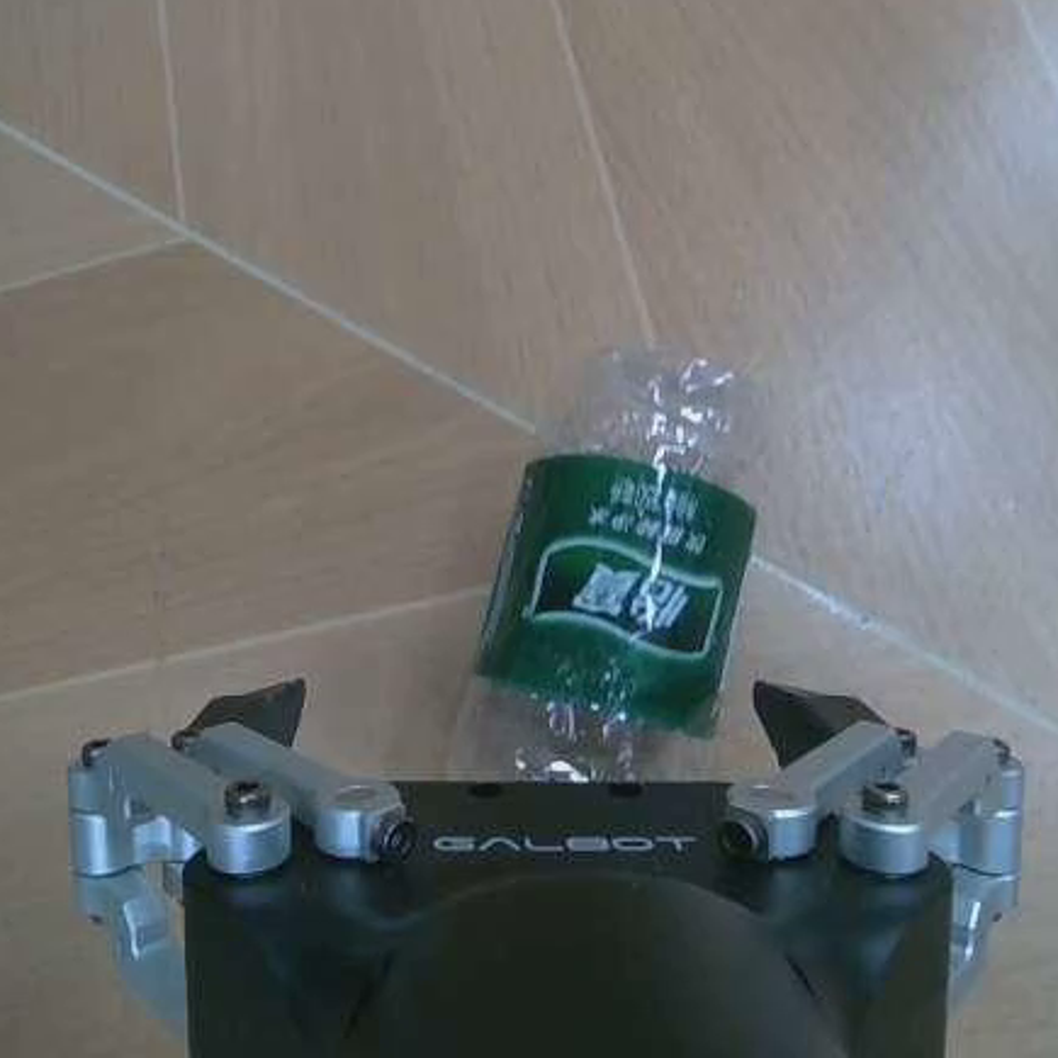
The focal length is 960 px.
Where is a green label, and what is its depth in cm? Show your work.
Location: (628, 553)
Edge pixels: (590, 704), (649, 468)
Apparent size = sqrt((649 - 590)**2 + (704 - 468)**2) = 243 px
Physical size ~ 5.4 cm
Distance = focal length * physical size / apparent size = 960 * 5.4 / 243 = 21.3 cm
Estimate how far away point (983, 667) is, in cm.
24.9
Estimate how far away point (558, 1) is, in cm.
33.1
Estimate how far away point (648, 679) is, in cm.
20.8
